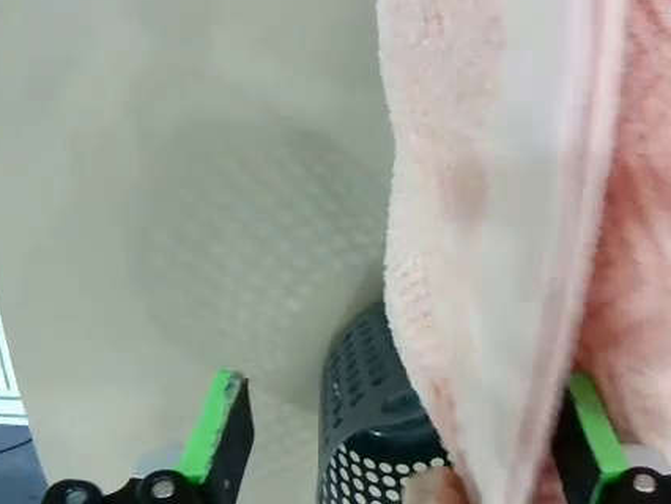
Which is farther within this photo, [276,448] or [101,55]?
[276,448]

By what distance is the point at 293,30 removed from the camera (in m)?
0.486

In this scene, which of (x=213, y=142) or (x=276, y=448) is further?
(x=276, y=448)

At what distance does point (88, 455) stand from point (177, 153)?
363 mm

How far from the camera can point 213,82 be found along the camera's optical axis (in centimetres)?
49.1

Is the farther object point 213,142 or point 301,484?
point 301,484

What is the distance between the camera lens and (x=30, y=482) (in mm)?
1685

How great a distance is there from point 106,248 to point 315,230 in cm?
20.6

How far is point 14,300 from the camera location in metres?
0.526

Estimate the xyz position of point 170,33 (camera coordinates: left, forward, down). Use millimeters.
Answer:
(151, 473, -194)

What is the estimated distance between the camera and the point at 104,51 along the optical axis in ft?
1.540

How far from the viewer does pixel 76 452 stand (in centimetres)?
58.6

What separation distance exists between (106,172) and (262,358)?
24.2 cm

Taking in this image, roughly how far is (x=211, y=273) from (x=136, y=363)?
0.429ft

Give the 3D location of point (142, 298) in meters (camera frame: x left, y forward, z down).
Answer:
(0.192, 0.543, 0.046)

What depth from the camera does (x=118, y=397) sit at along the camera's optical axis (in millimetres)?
571

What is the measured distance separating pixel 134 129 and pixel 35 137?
0.102m

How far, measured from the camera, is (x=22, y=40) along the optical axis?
0.454m

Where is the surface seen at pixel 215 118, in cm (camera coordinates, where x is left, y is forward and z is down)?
(11.1, 50.2, -12.0)

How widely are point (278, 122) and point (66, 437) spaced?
1.385 feet

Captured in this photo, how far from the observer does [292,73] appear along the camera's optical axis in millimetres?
497
